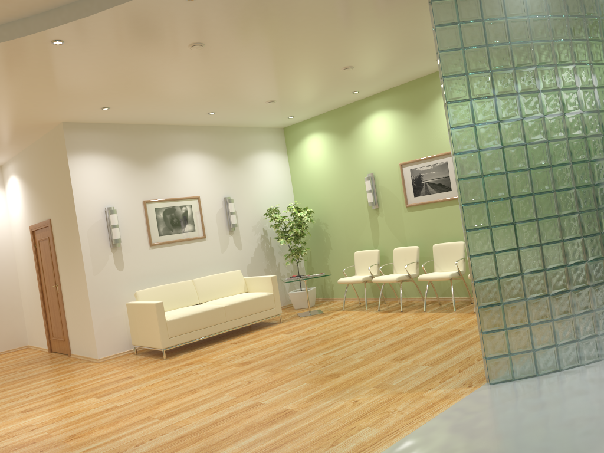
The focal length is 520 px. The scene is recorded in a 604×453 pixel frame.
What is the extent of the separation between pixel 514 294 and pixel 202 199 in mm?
5702

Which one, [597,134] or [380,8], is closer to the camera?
[597,134]

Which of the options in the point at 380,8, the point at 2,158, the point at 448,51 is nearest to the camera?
the point at 448,51

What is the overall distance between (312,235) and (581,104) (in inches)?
236

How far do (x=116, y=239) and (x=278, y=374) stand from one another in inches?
137

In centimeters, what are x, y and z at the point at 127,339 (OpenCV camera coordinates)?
(-250, 162, 751)

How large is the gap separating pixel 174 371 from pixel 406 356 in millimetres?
2654

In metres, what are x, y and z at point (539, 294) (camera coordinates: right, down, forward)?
(1.85, 0.53, 4.08)

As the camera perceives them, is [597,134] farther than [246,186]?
No

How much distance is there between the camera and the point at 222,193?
889 cm

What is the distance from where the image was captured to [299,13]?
477cm

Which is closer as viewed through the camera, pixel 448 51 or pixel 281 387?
pixel 448 51

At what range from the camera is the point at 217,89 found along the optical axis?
22.3 ft

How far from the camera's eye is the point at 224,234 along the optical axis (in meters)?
8.83

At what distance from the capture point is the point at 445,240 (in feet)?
25.4

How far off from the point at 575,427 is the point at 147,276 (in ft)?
20.2

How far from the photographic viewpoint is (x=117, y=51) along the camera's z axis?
5.01 metres

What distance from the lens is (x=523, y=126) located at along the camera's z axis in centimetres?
409

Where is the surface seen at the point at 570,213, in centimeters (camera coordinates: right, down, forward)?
(214, -10, 417)

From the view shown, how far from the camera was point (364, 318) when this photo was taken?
743 cm

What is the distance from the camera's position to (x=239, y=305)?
25.0ft

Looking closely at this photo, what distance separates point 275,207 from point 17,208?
4.48 m

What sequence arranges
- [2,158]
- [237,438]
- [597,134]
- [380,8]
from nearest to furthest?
[237,438], [597,134], [380,8], [2,158]
